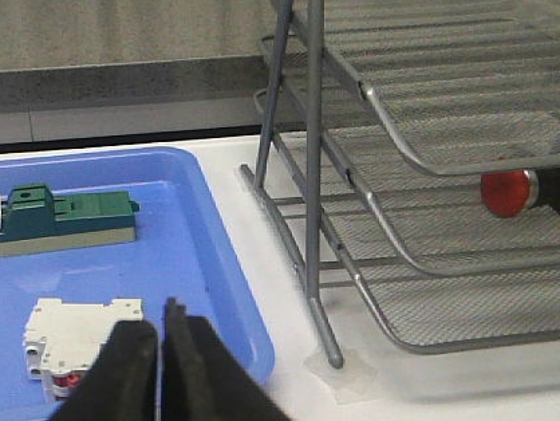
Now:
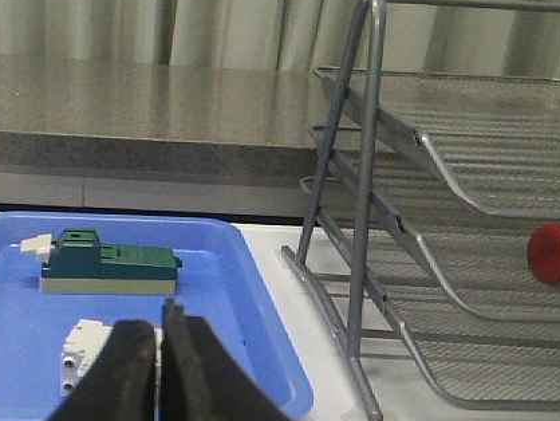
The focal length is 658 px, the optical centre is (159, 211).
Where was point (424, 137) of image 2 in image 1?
[369, 91]
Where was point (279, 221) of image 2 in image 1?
[236, 132]
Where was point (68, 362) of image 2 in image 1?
[32, 351]
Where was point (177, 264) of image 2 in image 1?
[134, 209]
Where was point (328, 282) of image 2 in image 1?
[286, 206]
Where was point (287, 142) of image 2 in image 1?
[237, 50]
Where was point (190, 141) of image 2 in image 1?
[135, 62]
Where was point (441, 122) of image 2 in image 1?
[394, 28]
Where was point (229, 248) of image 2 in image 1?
[186, 180]
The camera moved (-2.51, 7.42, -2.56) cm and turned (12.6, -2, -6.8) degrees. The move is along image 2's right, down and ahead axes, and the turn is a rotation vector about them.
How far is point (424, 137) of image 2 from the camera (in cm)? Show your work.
Same point in image 1: (369, 91)
Lens distortion: small
With the camera's turn undone = (369, 91) rotated by (-12.6, 2, 6.8) degrees = (396, 263)
Shift in y = 263 − 137 = 126 px
Pixels from centre = 263 − 211 = 52 px
Depth = (focal length × move down − pixels from centre × move ahead) ÷ shift = (658 × 7.42 − 52 × (-2.56)) ÷ 126 = (4882.36 − (-133.12)) ÷ 126 = 5015.48 ÷ 126 = 39.8 cm
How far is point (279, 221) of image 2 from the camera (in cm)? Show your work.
Same point in image 1: (236, 132)
Lens distortion: small
With the camera's turn undone = (236, 132) rotated by (-12.6, 2, 6.8) degrees = (260, 288)
Shift in y = 288 − 221 = 67 px
Pixels from centre = 288 − 211 = 77 px
Depth = (focal length × move down − pixels from centre × move ahead) ÷ shift = (658 × 7.42 − 77 × (-2.56)) ÷ 67 = (4882.36 − (-197.12)) ÷ 67 = 5079.48 ÷ 67 = 75.8 cm
